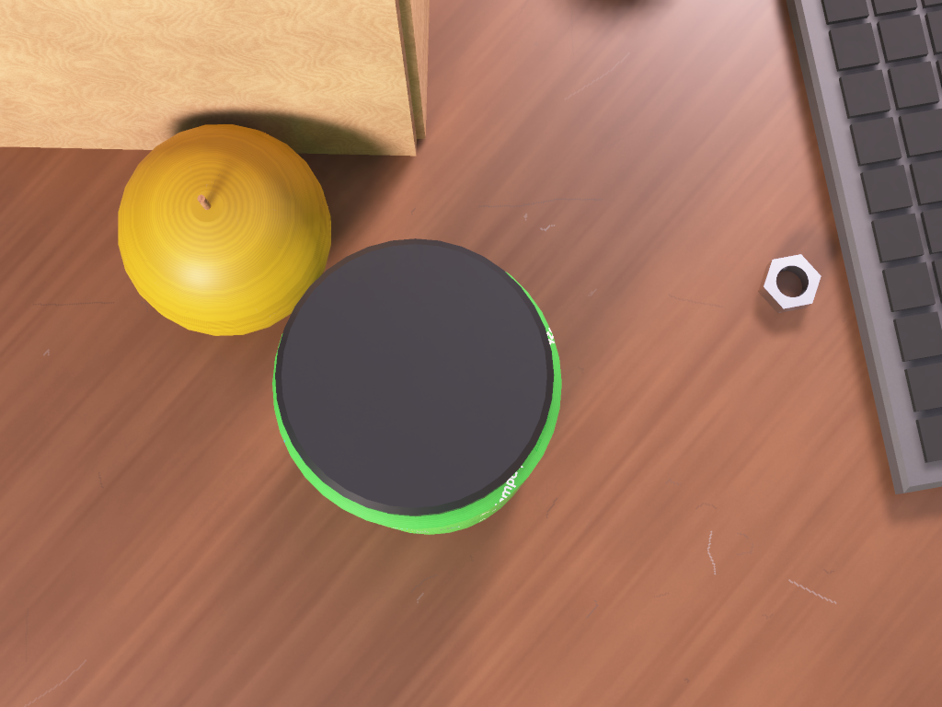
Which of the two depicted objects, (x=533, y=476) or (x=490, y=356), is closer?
(x=490, y=356)

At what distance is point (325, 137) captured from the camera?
0.51 meters

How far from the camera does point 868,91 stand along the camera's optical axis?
20.32 inches

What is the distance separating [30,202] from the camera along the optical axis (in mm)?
527

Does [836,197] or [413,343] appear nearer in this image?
[413,343]

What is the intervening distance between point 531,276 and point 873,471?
149mm

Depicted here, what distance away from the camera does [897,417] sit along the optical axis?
1.644 ft

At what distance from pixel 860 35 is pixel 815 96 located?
0.093 ft

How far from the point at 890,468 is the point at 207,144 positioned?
0.907 ft

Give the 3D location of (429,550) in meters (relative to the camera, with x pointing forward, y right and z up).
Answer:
(0.508, -0.016, -0.073)

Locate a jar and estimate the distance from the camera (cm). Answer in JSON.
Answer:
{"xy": [417, 386], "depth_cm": 36.6}

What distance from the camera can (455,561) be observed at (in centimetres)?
50.7

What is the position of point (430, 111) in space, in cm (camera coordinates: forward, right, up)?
(53.3, -1.6, 9.5)

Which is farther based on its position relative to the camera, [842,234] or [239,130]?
[842,234]

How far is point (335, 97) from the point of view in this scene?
1.519ft

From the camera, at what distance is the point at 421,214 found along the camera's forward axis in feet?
1.73

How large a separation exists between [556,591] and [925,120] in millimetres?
226

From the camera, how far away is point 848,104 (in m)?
0.52
